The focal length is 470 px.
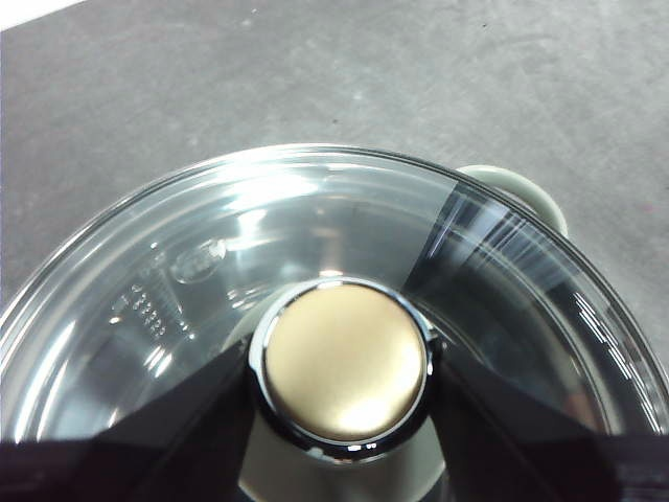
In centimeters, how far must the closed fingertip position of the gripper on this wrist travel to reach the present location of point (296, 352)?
2.2

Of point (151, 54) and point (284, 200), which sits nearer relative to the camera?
point (284, 200)

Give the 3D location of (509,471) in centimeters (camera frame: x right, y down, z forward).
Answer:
(3.0, 3.9, 8.5)

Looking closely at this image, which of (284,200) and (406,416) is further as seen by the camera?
(284,200)

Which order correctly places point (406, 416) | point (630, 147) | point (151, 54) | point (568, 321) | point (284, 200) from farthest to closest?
point (151, 54) → point (630, 147) → point (284, 200) → point (568, 321) → point (406, 416)

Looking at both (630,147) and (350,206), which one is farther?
(630,147)

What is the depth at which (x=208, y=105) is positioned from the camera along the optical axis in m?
0.430

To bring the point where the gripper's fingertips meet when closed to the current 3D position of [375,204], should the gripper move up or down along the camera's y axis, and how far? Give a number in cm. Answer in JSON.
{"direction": "up", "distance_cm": 4.7}

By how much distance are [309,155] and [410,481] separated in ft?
0.430

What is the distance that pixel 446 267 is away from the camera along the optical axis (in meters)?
0.198

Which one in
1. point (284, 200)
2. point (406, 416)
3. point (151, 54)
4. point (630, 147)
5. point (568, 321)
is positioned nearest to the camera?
point (406, 416)

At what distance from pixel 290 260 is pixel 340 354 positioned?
0.318 feet

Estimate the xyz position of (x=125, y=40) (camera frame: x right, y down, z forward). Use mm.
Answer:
(-213, -209, 470)

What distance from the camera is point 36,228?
0.356 meters

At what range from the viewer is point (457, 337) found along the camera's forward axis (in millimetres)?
200

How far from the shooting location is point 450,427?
0.113 metres

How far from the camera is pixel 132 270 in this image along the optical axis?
18.7 cm

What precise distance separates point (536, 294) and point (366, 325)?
0.312ft

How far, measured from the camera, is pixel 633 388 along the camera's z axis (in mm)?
164

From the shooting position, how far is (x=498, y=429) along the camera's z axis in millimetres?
87

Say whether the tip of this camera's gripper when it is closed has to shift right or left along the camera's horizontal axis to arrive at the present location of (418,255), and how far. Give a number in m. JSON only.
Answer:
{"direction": "right", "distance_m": 0.033}

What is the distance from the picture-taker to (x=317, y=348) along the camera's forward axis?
114mm

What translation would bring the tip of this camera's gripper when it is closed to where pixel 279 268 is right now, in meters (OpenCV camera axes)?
(-0.027, -0.020, 0.073)

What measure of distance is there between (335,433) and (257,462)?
0.098 feet

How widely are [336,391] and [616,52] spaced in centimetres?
55.0

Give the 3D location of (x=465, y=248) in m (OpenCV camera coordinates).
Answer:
(0.051, -0.001, 0.194)

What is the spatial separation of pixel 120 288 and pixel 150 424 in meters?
0.116
